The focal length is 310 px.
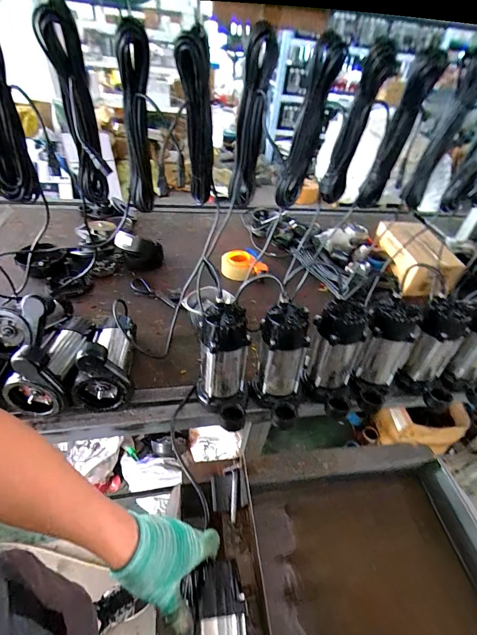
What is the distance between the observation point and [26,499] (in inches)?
12.77

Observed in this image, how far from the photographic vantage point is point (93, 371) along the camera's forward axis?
2.012ft

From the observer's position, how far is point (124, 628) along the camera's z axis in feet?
3.27

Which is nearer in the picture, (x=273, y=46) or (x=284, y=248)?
(x=273, y=46)

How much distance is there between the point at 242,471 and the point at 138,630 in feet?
2.86

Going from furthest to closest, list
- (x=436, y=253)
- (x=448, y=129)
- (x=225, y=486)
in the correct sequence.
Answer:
1. (x=436, y=253)
2. (x=448, y=129)
3. (x=225, y=486)

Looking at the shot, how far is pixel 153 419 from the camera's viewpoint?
68.5 centimetres

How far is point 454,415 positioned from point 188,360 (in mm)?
1126

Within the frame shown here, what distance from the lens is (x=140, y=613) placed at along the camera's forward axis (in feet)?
3.32

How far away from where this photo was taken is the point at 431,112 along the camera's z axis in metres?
0.72

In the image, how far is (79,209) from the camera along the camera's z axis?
130.4 cm

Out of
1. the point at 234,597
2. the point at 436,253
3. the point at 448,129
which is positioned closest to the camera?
the point at 234,597

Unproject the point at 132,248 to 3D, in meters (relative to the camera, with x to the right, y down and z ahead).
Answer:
(-0.358, -0.231, 1.057)

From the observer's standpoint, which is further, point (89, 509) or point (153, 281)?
point (153, 281)

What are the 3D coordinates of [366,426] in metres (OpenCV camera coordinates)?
(0.618, 0.524, 1.514)

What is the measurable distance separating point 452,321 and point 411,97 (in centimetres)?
50.4

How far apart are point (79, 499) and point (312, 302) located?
36.94 inches

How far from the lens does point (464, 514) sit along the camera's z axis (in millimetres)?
636

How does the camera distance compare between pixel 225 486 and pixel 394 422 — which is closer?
pixel 225 486

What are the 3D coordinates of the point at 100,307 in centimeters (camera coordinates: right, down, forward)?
(-41.4, -2.9, 94.1)

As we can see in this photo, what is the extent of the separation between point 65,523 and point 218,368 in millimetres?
365

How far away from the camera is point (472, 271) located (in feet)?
3.60

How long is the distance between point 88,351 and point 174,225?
87.8 cm
